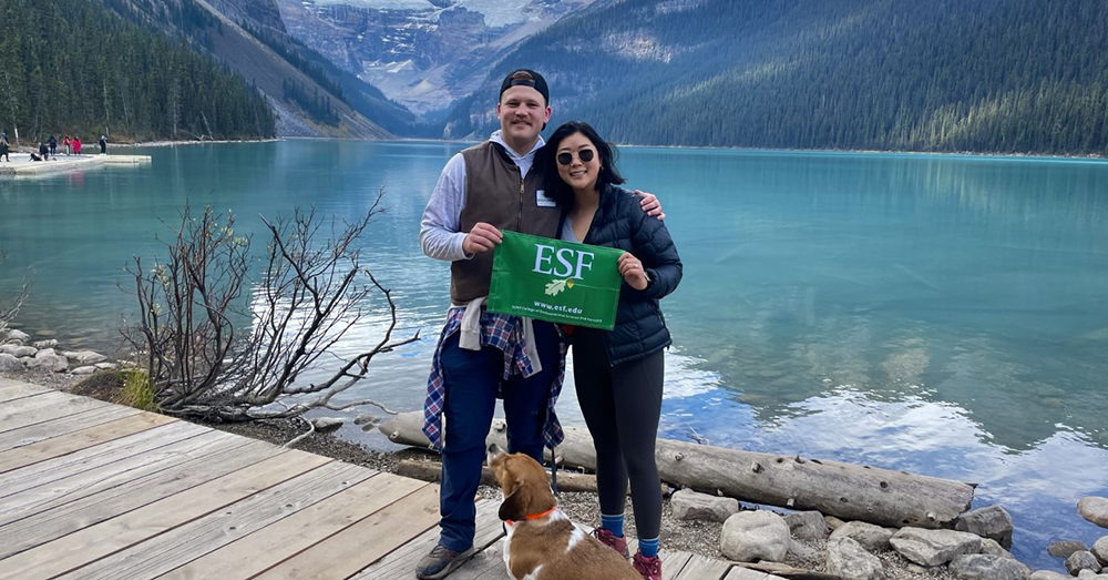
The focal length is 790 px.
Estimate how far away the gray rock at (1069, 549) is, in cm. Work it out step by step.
Endpoints: (1046, 550), (1087, 548)
Actual span ~ 28.9 cm
Apparent span = sqrt((1087 - 1046)**2 + (550 - 548)**2) = 41 px
Distance from the camera = focal length * actual span / apparent span = 790 * 28.9 / 41 = 556.9 cm
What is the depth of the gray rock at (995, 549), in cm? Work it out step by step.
Endpoints: (980, 550), (1015, 558)
Actual span ~ 23.8 cm
Apparent span = sqrt((1015 - 980)**2 + (558 - 550)**2) = 36 px
Distance from the camera = focal length * actual span / apparent span = 790 * 23.8 / 36 = 522.3 cm
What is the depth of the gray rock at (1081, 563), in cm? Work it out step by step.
Endpoints: (1064, 565), (1100, 562)
Actual span ~ 24.1 cm
Apparent span = sqrt((1100 - 1064)**2 + (565 - 562)**2) = 36 px
Distance from the camera = focal length * actual span / apparent span = 790 * 24.1 / 36 = 528.9 cm
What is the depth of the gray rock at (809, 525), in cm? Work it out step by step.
Endpoints: (786, 524), (827, 524)
Actual span ~ 28.0 cm
Apparent span = 827 - 786 = 41 px
Distance from the camera = focal length * actual span / apparent span = 790 * 28.0 / 41 = 539.5 cm
